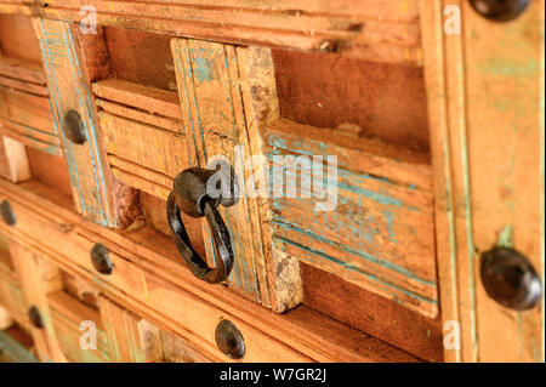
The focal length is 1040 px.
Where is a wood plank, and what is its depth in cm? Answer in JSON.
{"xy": [232, 136], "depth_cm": 62.0}
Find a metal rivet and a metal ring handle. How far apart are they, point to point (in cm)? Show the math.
Metal rivet: pixel (510, 279), depth ≈ 50.4 cm
Metal ring handle: pixel (216, 238), depth ≈ 63.2 cm
Offset across the image ≈ 15.0 cm
Depth offset = 63.2 - 50.4 = 12.8 cm
Straight-line distance = sqrt(offset across the image^2 + depth offset^2) = sqrt(15.0^2 + 12.8^2) = 19.7 cm
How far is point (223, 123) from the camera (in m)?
0.622
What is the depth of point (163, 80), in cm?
68.9
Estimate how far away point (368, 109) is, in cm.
55.5
